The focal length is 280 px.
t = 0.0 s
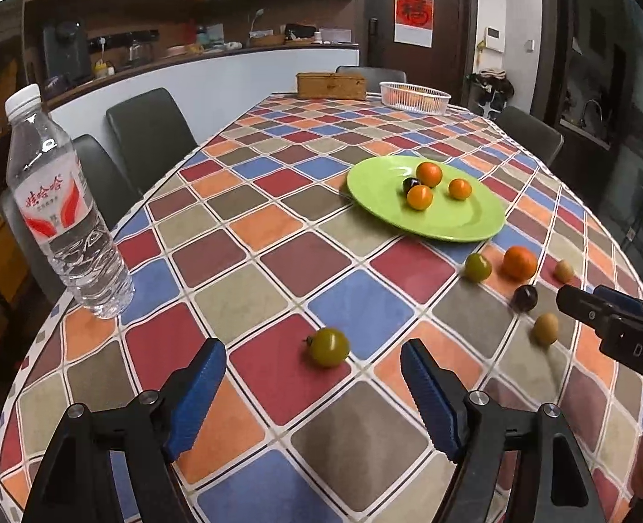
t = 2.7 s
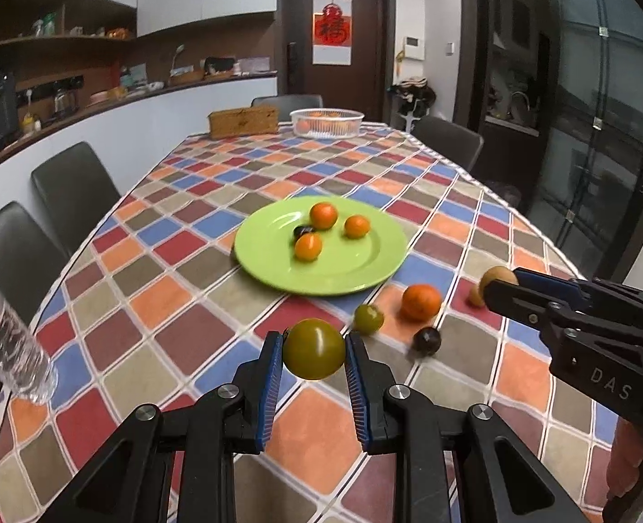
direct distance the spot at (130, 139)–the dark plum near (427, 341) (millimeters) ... 1734
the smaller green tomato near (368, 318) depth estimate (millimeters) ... 248
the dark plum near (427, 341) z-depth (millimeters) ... 228
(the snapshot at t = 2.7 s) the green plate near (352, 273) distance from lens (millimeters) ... 313
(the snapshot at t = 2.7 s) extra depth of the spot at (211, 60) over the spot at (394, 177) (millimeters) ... 1019
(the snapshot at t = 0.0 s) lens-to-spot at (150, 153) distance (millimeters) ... 821
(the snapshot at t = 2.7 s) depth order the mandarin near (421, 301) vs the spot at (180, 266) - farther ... spot at (180, 266)
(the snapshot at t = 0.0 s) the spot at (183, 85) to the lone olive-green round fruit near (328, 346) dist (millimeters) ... 1477
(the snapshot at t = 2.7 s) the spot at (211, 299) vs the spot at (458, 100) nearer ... spot at (211, 299)
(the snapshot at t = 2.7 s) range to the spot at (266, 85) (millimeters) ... 1668
